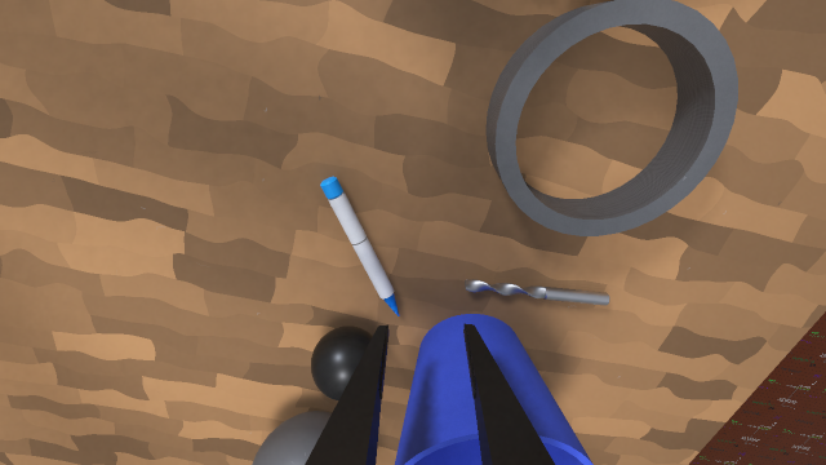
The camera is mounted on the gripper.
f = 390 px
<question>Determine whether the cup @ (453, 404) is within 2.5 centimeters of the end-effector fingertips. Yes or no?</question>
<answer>No.</answer>
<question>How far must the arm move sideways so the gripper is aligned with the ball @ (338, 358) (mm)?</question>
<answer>The left/right displacement of the ball @ (338, 358) relative to the tool tip is 44 millimeters to the left.</answer>
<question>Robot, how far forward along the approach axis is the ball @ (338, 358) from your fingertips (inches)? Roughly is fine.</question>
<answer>For the fingertips to be even with the ball @ (338, 358), the arm must advance 1 inch.</answer>
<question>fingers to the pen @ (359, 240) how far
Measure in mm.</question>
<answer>Measured from the fingertips, the pen @ (359, 240) is 61 millimeters away.</answer>
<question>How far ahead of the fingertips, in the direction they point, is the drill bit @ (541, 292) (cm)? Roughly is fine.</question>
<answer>The along-axis distance from the fingertips to the drill bit @ (541, 292) works out to 5 centimeters.</answer>
